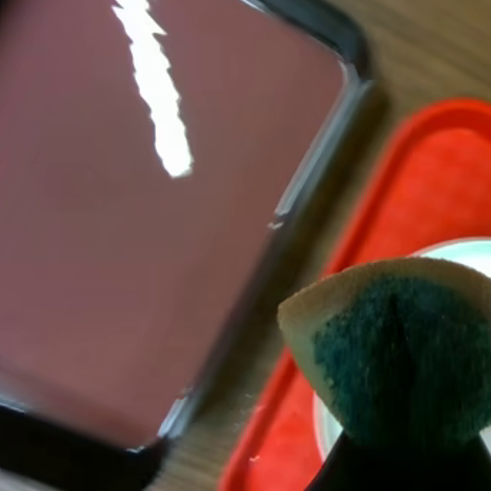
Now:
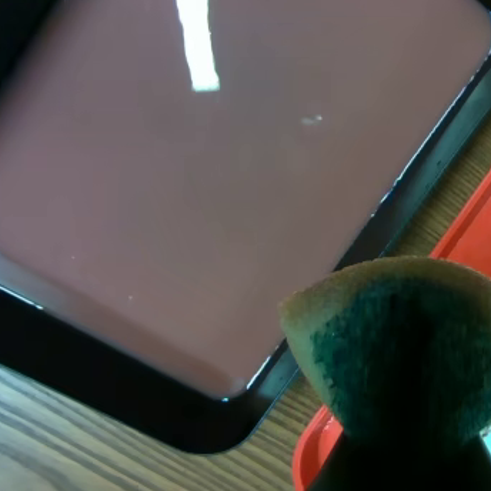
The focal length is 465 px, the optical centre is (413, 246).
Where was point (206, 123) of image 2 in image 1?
[93, 184]
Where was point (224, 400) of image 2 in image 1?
[140, 448]
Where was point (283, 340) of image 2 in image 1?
[191, 381]
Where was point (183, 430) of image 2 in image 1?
[87, 482]
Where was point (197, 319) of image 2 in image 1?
[103, 370]
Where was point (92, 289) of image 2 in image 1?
out of view
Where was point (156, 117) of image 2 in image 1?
[45, 185]
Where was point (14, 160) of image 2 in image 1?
out of view
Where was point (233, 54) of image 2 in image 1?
[112, 120]
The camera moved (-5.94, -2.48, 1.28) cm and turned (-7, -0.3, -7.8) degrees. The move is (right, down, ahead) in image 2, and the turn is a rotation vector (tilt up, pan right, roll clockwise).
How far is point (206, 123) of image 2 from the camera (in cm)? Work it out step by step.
Match in image 1: (93, 184)
Lens distortion: small
Without the rotation = (93, 184) rotated by (7, 0.3, 7.8) degrees = (103, 81)
Disparity in x = 103 - 206 = -103 px
Pixels from centre = 103 - 413 = -310 px
Depth = (focal length * move right - pixels from centre * move ahead) / disparity = (465 * (-5.94) - (-310) * 1.28) / (-103) = (-2762.1 - (-396.8)) / (-103) = -2365.3 / (-103) = 23.0 cm
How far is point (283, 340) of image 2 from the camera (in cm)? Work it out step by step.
Match in image 1: (191, 381)
Lens distortion: small
Without the rotation = (191, 381) rotated by (7, 0.3, 7.8) degrees = (187, 291)
Disparity in x = 187 - 283 = -96 px
Pixels from centre = 187 - 413 = -226 px
Depth = (focal length * move right - pixels from centre * move ahead) / disparity = (465 * (-5.94) - (-226) * 1.28) / (-96) = (-2762.1 - (-289.28)) / (-96) = -2472.82 / (-96) = 25.8 cm
